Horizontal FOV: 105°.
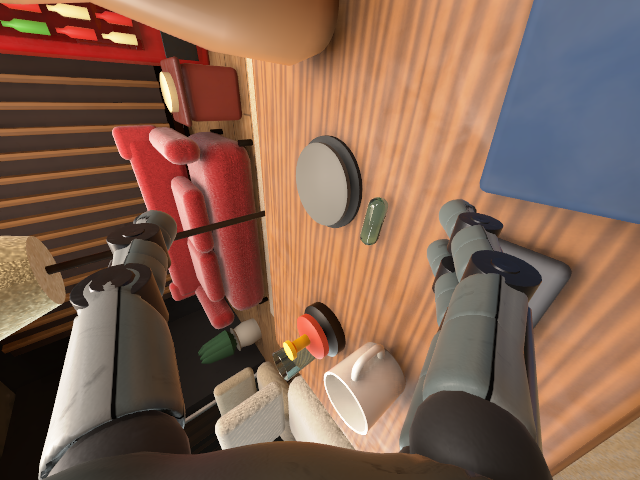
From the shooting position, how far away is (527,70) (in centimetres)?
15.2

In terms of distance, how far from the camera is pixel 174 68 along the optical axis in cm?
177.5

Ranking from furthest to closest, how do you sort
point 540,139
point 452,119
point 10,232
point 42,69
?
point 10,232, point 42,69, point 452,119, point 540,139

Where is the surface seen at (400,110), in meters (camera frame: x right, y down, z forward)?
(0.082, -0.132, 0.250)

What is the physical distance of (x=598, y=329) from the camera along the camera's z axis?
182mm

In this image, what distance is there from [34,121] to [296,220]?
147.05 inches

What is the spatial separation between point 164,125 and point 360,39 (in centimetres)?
372.8

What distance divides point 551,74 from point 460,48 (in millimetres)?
79

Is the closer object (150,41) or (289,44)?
(289,44)

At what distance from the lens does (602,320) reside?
0.179 meters

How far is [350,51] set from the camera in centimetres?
27.5

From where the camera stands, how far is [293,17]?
0.238 m

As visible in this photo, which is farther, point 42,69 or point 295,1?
point 42,69

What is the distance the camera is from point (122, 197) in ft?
10.687

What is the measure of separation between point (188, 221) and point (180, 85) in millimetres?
1128

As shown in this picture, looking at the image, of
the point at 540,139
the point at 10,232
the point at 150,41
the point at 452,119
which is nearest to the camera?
the point at 540,139

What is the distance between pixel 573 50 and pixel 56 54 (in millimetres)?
3027

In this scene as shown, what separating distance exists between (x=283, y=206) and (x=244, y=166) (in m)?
1.960

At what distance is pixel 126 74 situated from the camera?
110.27 inches

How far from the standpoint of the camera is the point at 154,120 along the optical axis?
10.263 ft

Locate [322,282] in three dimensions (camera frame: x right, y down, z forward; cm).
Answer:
(0.5, 8.2, 47.6)

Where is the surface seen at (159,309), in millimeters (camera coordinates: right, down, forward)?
(-53, 23, 81)
